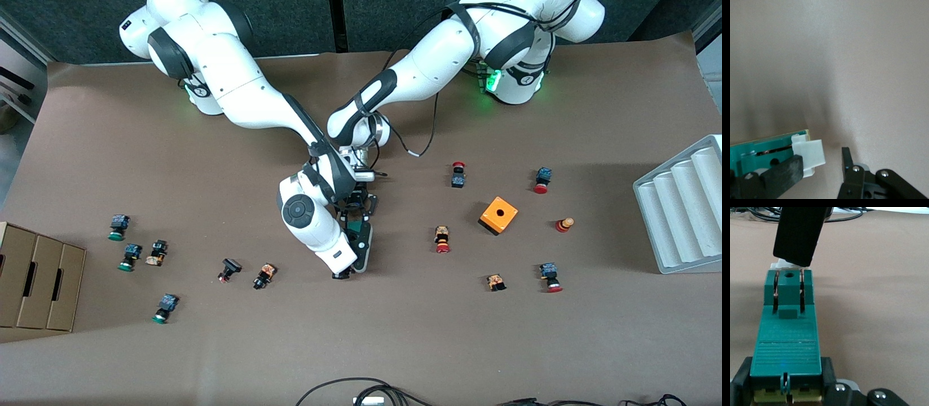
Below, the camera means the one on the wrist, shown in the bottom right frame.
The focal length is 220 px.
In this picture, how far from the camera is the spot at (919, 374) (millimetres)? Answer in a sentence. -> The distance from the camera to the spot at (919, 374) comes out to 177 mm.
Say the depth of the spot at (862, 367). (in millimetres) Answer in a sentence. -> In this image, the depth of the spot at (862, 367) is roughly 178 mm.
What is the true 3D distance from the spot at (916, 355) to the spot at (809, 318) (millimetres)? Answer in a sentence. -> The distance separating the spot at (916, 355) and the spot at (809, 318) is roughly 92 mm.
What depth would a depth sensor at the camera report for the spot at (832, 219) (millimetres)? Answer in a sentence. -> The spot at (832, 219) lies at roughly 510 mm from the camera.
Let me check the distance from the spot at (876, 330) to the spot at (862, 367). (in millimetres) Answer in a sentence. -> The Euclidean distance from the spot at (876, 330) to the spot at (862, 367) measures 47 mm.
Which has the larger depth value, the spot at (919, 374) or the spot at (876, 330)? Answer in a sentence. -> Of the spot at (919, 374) and the spot at (876, 330), the camera is farther from the spot at (876, 330).
